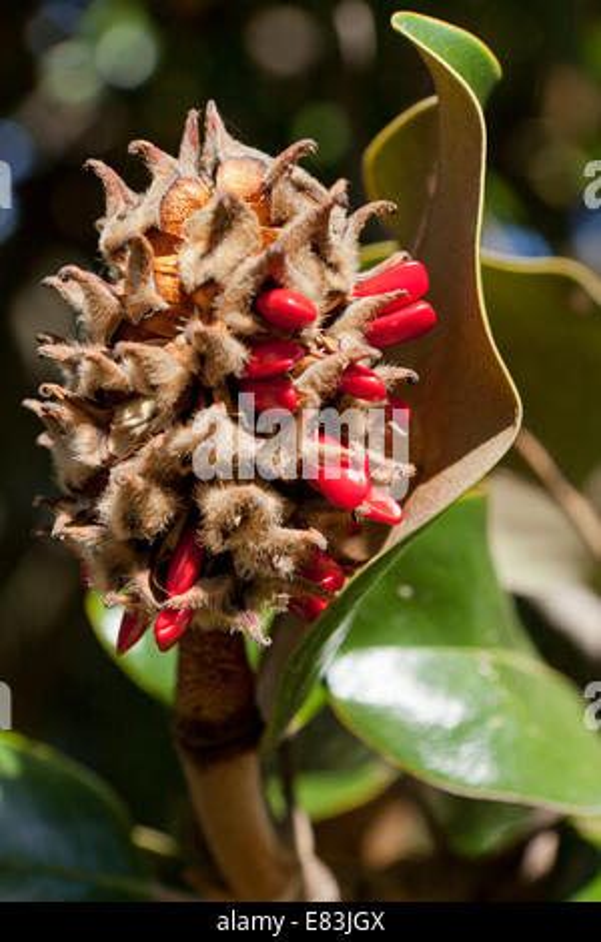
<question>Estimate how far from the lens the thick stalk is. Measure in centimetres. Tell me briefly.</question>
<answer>32.6cm from the camera.</answer>
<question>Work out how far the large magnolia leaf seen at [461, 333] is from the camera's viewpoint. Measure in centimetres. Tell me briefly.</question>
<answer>Around 31.0cm.</answer>
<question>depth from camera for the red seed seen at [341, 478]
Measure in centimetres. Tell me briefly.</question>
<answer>28.7cm or so.</answer>
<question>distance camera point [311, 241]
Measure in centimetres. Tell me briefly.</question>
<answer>It's 28.9cm away.</answer>
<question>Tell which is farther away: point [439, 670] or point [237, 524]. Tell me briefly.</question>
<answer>Point [439, 670] is deeper.</answer>
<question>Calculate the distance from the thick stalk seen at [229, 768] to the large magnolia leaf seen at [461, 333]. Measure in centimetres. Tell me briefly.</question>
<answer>Estimated: 8.8cm.</answer>
